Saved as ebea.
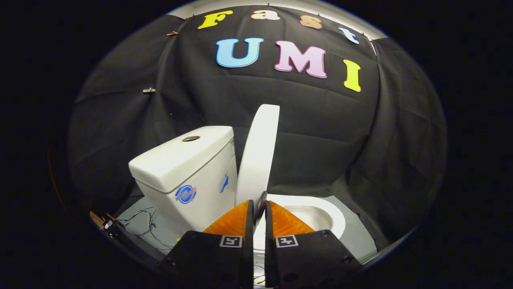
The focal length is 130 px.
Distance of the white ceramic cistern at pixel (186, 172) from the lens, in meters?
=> 0.198 m.
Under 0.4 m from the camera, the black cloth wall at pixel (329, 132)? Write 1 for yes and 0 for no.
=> 0
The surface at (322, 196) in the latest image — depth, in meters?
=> 0.960 m.
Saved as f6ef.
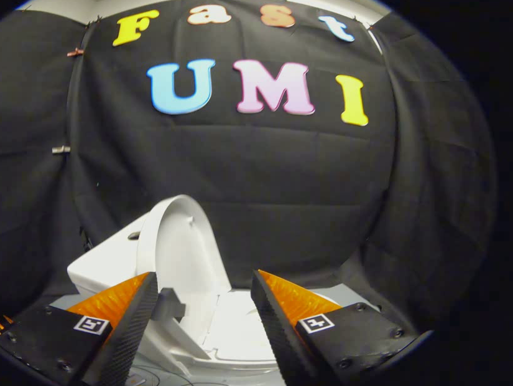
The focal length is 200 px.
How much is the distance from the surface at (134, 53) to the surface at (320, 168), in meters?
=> 1.221 m.
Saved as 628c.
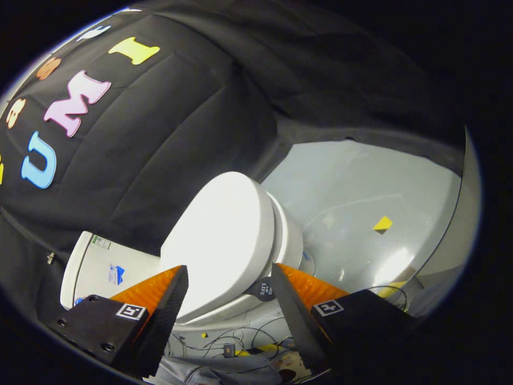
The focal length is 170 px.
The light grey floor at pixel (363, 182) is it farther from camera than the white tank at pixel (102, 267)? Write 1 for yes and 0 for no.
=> 1
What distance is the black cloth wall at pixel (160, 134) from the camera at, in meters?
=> 0.635 m.
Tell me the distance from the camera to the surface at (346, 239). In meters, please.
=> 0.486 m.
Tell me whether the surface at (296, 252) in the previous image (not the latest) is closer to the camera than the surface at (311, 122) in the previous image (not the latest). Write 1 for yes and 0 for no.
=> 0
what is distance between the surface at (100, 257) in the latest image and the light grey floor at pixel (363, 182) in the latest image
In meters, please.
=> 0.907 m.
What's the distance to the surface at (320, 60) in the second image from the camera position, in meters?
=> 0.802 m.
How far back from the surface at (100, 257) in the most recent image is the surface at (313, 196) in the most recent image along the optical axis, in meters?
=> 0.372 m.
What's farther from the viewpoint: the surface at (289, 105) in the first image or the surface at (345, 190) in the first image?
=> The surface at (345, 190) in the first image.
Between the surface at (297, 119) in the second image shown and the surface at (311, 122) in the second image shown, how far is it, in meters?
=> 0.065 m.
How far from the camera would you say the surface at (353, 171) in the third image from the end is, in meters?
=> 0.879 m.
